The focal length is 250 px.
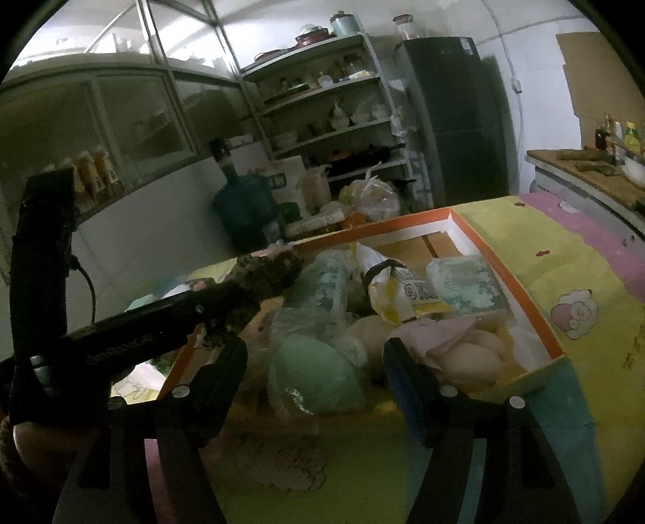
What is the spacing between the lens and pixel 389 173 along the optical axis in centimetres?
181.7

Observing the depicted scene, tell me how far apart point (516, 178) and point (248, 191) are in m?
2.03

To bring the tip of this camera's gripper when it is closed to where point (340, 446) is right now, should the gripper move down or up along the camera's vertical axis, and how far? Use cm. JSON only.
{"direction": "down", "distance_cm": 7.0}

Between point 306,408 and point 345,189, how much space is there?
4.493ft

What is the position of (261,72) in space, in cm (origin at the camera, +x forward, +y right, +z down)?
(144.2, -44.2, -160.2)

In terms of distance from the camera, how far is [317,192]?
4.482ft

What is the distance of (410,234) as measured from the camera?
0.29m

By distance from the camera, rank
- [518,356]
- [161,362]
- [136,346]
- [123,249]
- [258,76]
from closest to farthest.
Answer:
[136,346]
[518,356]
[161,362]
[123,249]
[258,76]

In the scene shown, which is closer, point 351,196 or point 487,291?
point 487,291

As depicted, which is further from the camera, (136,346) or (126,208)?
(126,208)

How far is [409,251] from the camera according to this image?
27.0 centimetres

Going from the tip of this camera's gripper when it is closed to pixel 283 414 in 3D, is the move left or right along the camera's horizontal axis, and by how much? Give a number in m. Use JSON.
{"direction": "left", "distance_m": 0.020}

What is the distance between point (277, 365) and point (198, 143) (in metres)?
1.37

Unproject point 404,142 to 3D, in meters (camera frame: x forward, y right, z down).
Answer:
(1.606, 0.654, -1.001)

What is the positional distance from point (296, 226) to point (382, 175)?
1.20 m

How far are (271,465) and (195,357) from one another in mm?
142

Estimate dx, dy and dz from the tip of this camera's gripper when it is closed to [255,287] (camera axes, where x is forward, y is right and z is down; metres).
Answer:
(0.037, -0.044, -0.028)

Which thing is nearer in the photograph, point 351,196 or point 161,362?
point 161,362

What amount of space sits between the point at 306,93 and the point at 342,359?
6.266ft

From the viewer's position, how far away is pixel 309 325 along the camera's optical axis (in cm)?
14.7

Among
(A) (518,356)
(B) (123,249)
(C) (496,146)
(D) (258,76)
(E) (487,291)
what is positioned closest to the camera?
(A) (518,356)

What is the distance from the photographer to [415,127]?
1626 mm

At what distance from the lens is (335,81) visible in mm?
1572

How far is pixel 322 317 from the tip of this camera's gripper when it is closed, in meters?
0.02

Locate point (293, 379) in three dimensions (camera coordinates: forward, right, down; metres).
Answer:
(0.124, -0.013, 0.056)

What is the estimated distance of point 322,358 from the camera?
0.13 m

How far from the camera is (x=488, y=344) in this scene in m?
0.11
